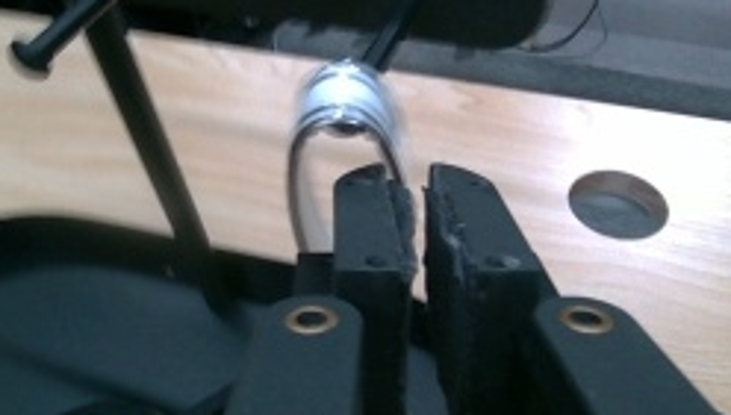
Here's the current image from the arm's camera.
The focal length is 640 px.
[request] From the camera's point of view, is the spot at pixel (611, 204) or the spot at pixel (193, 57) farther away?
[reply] spot at pixel (193, 57)
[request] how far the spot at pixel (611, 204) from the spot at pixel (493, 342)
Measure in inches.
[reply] 11.3
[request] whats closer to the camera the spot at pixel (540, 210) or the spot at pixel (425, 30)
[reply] spot at pixel (425, 30)
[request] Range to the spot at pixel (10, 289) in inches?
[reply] 12.3
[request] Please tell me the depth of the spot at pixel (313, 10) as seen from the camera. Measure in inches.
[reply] 5.5
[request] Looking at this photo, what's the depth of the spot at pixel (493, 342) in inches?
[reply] 3.1
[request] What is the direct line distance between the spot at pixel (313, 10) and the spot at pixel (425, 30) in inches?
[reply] 1.0
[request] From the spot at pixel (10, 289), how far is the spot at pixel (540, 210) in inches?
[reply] 10.6
